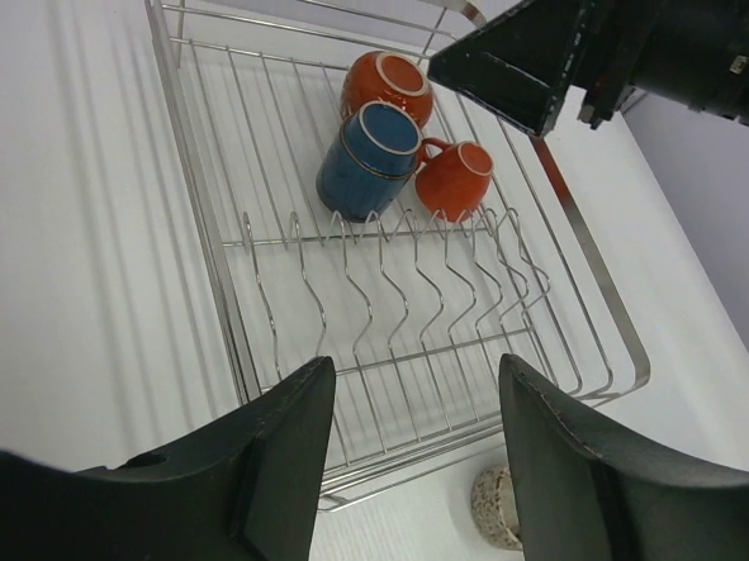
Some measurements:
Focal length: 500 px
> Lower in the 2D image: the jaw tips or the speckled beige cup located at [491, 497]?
the speckled beige cup located at [491, 497]
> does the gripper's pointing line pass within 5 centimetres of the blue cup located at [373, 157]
no
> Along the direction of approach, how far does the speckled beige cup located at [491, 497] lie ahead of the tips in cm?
5.1
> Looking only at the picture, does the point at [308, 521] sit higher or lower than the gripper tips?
lower
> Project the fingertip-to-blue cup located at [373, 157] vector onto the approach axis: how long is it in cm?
22.9
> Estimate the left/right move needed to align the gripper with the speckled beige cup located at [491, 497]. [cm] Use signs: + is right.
6.0
